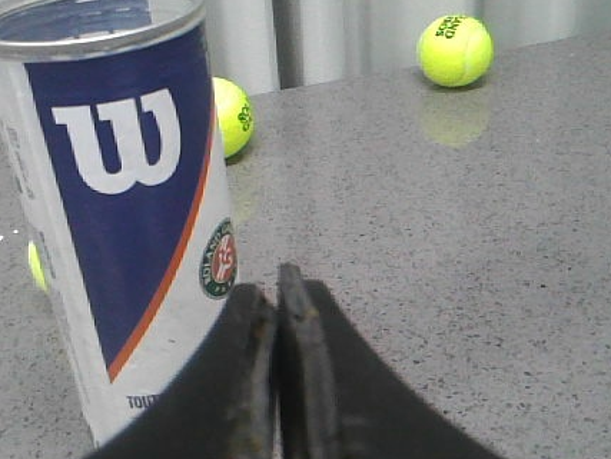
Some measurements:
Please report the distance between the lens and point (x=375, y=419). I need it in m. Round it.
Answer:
0.08 m
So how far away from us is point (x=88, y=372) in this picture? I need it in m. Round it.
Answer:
0.26 m
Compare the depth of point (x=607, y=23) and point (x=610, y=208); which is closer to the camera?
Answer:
point (x=610, y=208)
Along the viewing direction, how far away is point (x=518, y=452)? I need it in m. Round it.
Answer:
0.32 m
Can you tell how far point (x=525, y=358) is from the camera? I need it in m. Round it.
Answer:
0.37 m
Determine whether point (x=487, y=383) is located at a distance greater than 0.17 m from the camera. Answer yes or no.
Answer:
yes
